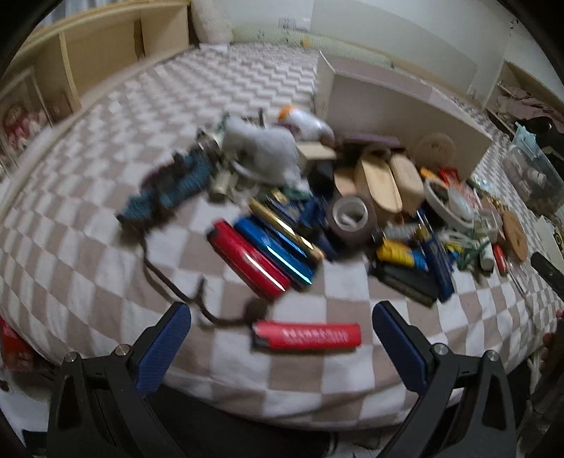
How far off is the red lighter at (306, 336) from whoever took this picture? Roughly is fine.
It's roughly 133 mm from the lens.
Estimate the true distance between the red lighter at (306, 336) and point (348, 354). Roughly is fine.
About 39 mm apart.
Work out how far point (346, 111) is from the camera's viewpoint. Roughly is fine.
Maybe 240 mm.
